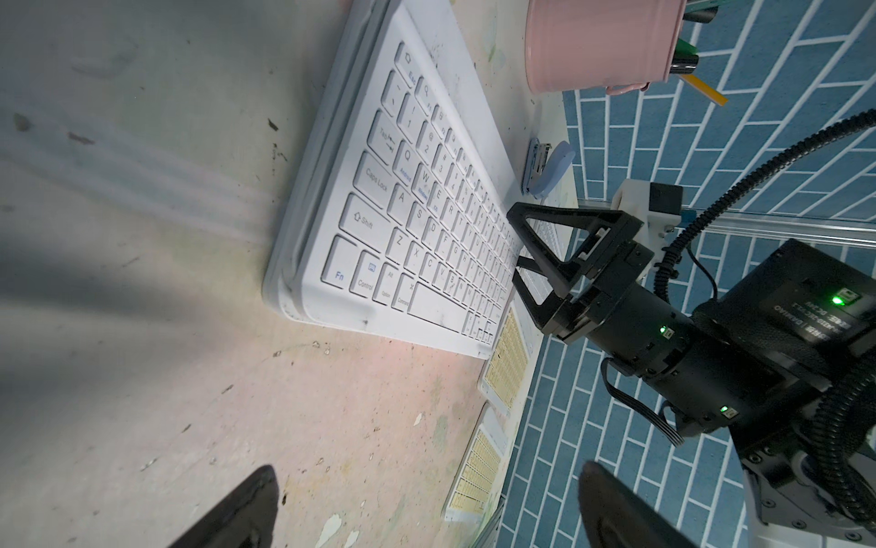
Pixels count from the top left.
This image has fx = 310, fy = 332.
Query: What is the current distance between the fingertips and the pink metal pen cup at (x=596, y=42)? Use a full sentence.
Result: The gap from the gripper tips to the pink metal pen cup at (x=596, y=42) is around 32.2 cm.
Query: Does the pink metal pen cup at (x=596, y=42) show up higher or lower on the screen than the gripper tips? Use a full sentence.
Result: The pink metal pen cup at (x=596, y=42) is higher in the picture.
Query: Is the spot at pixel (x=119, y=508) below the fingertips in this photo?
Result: Yes.
